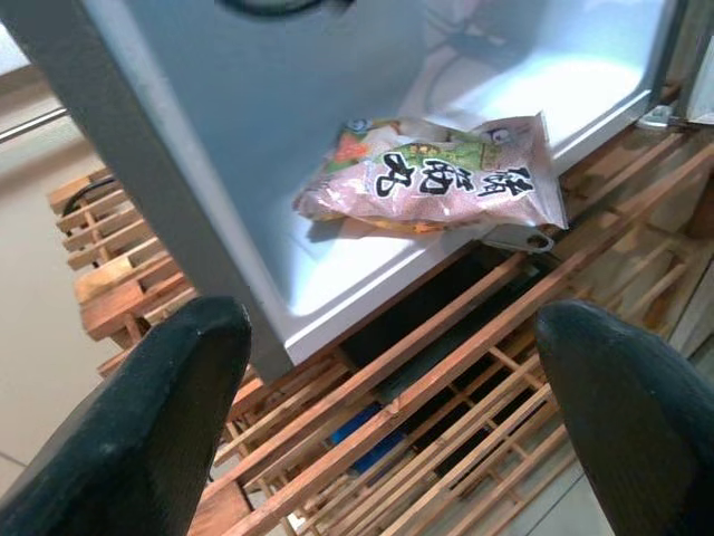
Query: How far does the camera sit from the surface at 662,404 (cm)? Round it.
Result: 6 centimetres
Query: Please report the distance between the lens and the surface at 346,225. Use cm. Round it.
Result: 31 centimetres
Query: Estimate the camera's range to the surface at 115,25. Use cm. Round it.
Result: 14 centimetres
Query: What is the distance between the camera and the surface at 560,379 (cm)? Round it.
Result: 9 centimetres
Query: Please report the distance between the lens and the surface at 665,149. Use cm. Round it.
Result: 36 centimetres
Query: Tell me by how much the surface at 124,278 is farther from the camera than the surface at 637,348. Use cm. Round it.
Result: 30 centimetres
